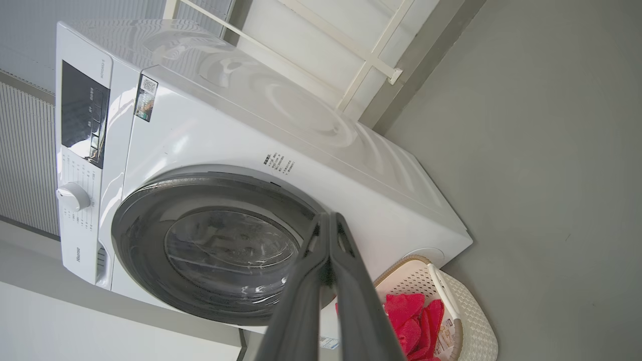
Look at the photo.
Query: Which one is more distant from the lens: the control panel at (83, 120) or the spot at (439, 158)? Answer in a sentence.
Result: Of the control panel at (83, 120) and the spot at (439, 158), the one farther from the camera is the spot at (439, 158).
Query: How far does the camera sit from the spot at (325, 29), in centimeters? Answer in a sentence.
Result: The distance between the lens and the spot at (325, 29) is 106.3 cm.
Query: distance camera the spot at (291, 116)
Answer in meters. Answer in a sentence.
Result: The range from the camera to the spot at (291, 116) is 0.529 m.
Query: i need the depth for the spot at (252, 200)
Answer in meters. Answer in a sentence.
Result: The range from the camera to the spot at (252, 200) is 0.418 m.
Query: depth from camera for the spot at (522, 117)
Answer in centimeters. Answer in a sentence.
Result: The spot at (522, 117) is at a depth of 58.6 cm.
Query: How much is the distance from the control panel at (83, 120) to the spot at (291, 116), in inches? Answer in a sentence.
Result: The straight-line distance between the control panel at (83, 120) and the spot at (291, 116) is 14.0 in.
